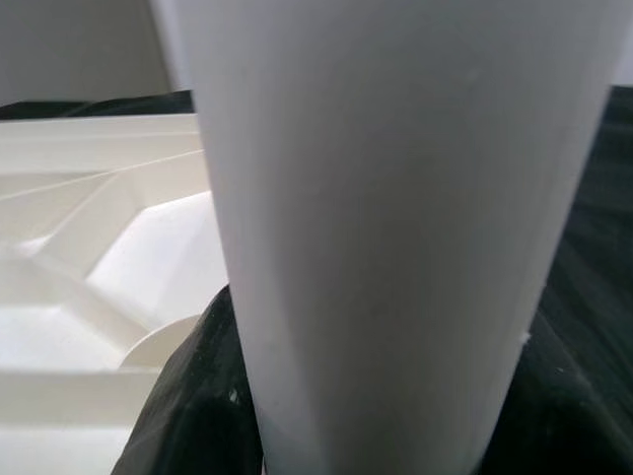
What's the depth of the spot at <169, 404> in this frame?

5.7 centimetres

Which of the spot at <87, 327> and the spot at <276, 106> is at the greater distance from the camera?

the spot at <87, 327>

Estimate the distance between the camera and the spot at <92, 347>.

17.8 centimetres

Identify the one closer to the camera: the spot at <399, 75> or the spot at <103, 357>.

the spot at <399, 75>

